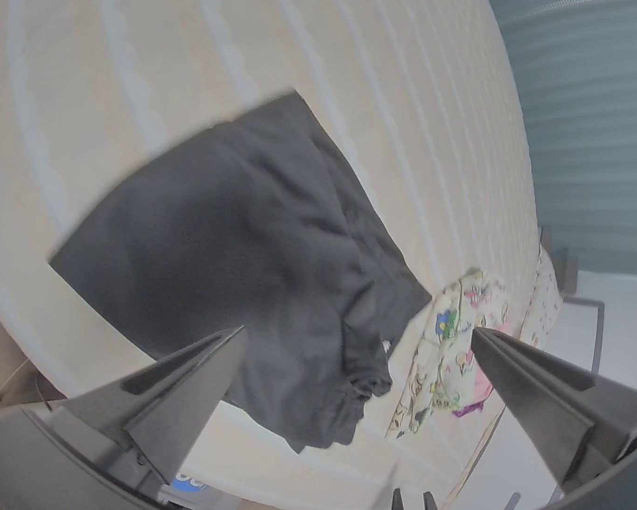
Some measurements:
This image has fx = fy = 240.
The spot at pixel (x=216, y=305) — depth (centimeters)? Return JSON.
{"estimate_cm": 16.5}
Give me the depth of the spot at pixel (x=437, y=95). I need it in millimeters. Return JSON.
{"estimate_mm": 300}
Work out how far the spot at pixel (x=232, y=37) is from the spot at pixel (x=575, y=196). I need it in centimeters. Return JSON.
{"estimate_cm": 179.4}
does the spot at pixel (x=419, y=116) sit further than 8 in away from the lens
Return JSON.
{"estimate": true}
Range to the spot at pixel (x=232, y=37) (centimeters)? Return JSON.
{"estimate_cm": 14.2}
